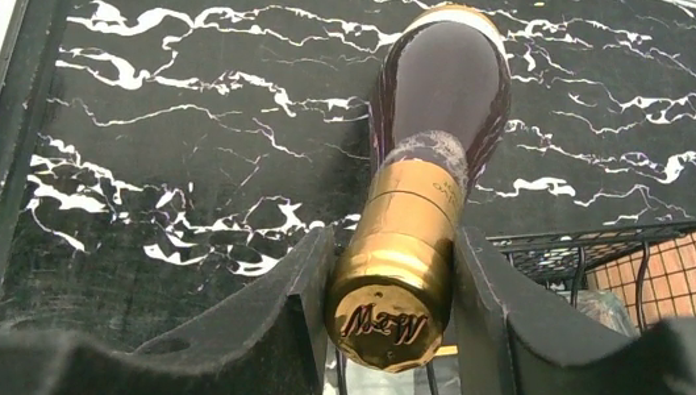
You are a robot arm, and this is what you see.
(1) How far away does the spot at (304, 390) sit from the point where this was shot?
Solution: 4.0 inches.
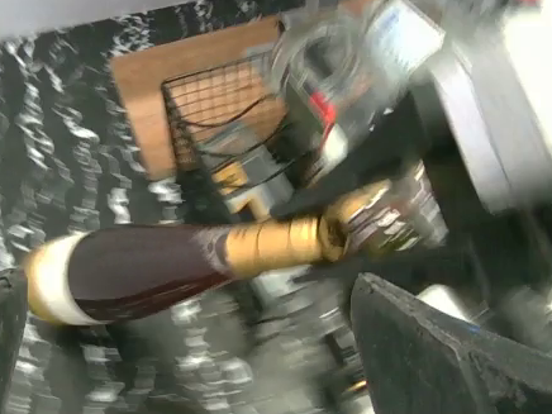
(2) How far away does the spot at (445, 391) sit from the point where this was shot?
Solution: 3.9 inches.
